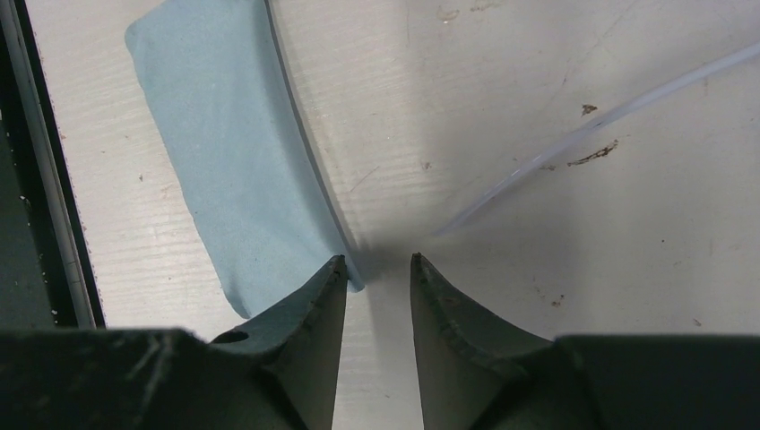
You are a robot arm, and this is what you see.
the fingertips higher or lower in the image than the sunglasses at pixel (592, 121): lower
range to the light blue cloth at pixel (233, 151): 0.166m
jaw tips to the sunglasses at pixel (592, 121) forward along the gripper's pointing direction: 0.031m
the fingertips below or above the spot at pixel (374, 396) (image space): above
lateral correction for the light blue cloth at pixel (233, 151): left 0.062m
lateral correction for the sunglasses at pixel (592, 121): right
